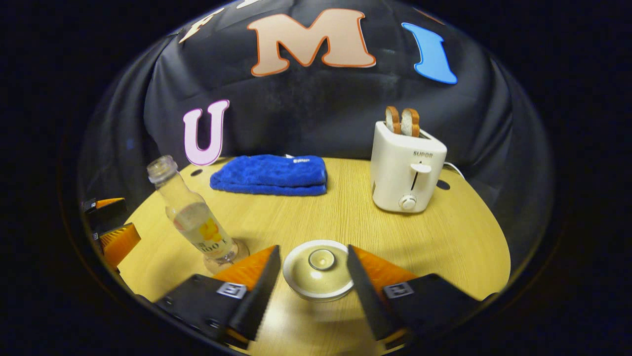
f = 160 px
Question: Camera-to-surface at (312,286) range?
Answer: 13.7 cm

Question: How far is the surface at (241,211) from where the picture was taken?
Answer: 33.0 cm

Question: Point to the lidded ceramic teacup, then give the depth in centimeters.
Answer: (318,267), 14.8 cm

